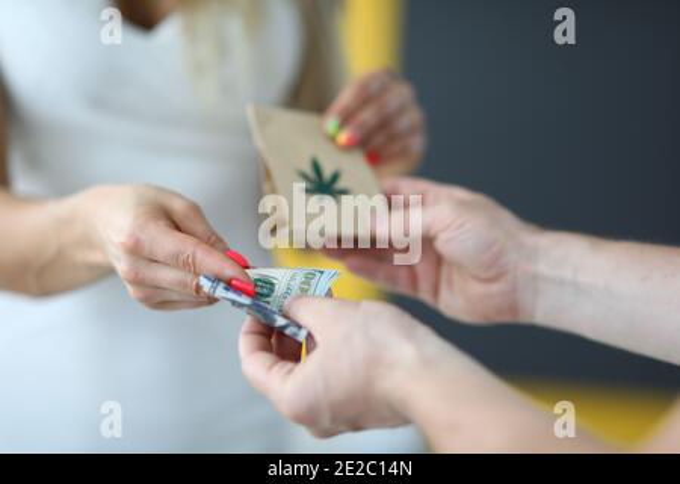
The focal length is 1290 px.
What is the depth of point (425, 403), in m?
0.880
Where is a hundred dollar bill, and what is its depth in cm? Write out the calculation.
Position in the image: (253, 307)
Edge pixels: (198, 279), (306, 336)
Span in pixels = √((306 − 198)² + (336 − 279)²) = 122 px
Actual span ≈ 9.0 cm
Depth = focal length × actual span / span in pixels = 1290 × 9.0 / 122 = 95.2 cm
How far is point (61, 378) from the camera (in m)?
1.294
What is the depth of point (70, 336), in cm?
129.4
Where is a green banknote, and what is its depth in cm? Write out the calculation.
Position in the image: (290, 285)
Edge pixels: (256, 288), (337, 277)
Span in pixels = √((337 − 256)² + (288 − 277)²) = 82 px
Actual span ≈ 6.2 cm
Depth = focal length × actual span / span in pixels = 1290 × 6.2 / 82 = 97.5 cm
